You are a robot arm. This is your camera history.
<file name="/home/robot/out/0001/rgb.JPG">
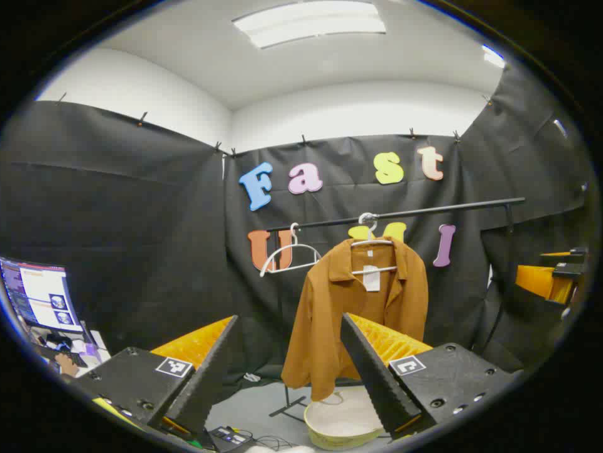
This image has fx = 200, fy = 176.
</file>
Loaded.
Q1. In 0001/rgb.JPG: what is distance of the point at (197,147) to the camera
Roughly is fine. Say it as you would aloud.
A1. one hundred four centimetres

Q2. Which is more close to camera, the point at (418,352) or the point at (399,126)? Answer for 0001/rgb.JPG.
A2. the point at (418,352)

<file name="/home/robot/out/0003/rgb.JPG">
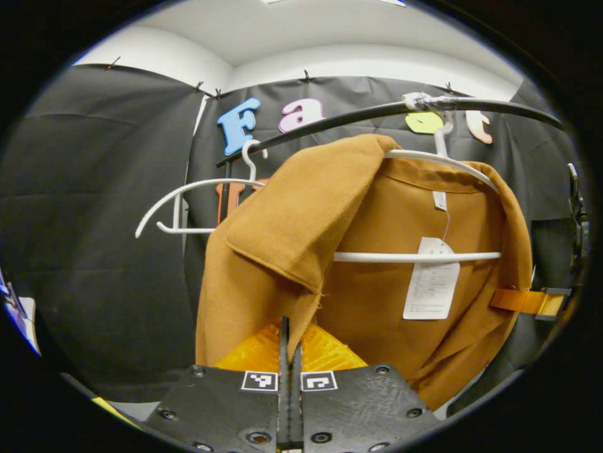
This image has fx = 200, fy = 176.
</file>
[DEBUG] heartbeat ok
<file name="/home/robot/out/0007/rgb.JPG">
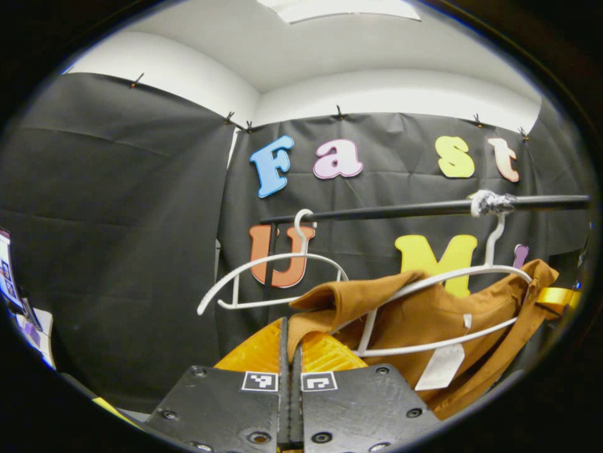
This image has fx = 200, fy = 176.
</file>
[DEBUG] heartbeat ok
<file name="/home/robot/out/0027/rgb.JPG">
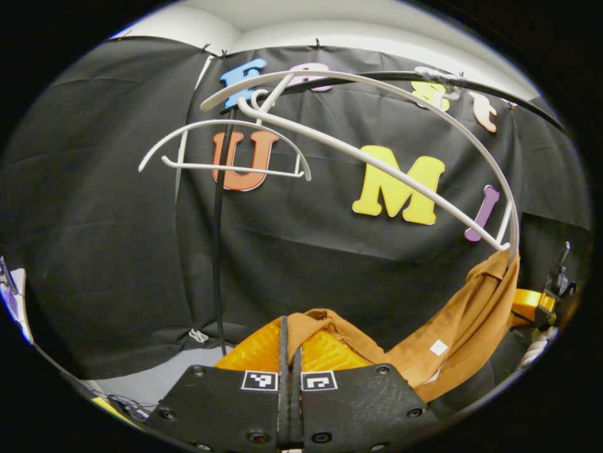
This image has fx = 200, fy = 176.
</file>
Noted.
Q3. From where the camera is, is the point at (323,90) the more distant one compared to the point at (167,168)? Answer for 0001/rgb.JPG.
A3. yes

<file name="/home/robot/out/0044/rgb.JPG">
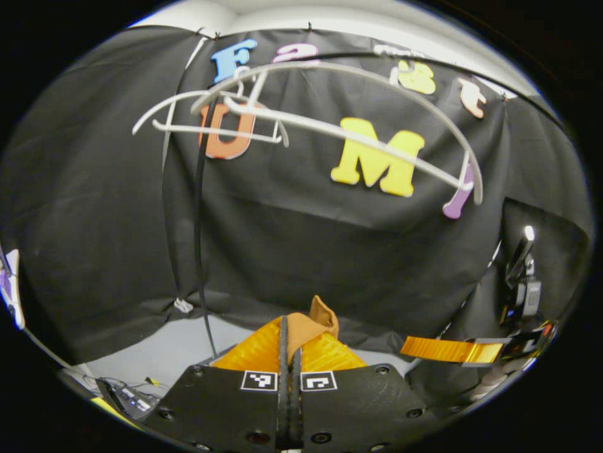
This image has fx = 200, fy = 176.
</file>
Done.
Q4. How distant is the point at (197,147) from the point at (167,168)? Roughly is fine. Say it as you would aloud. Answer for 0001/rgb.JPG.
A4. twenty-eight centimetres

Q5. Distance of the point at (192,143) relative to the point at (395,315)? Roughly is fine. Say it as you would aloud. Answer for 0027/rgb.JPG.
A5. one hundred twenty-five centimetres

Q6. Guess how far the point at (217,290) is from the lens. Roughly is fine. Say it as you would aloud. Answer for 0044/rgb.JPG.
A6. ninety-two centimetres

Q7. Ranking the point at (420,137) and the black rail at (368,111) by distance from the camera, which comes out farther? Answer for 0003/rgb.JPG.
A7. the point at (420,137)

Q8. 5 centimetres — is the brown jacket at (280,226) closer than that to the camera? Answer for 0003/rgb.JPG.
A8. no

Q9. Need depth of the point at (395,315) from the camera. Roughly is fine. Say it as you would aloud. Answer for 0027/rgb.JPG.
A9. seventy-five centimetres

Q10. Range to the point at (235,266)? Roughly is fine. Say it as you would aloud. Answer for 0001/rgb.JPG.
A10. one hundred twenty centimetres

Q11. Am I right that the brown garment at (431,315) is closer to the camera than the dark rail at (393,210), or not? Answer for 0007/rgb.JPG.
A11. yes

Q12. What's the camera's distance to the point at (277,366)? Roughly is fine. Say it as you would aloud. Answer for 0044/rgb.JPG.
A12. seven centimetres

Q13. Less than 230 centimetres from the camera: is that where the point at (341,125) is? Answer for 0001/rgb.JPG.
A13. yes

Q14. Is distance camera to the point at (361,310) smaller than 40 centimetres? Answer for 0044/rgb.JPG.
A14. no

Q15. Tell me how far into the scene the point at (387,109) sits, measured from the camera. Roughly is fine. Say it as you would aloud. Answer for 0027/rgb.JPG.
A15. sixty centimetres

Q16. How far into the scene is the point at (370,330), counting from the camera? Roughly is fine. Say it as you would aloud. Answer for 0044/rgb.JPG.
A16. eighty-nine centimetres

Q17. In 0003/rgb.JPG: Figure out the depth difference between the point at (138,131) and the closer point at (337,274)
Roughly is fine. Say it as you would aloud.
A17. thirty-six centimetres

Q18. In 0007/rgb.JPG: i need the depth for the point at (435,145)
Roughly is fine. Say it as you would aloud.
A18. sixty-seven centimetres

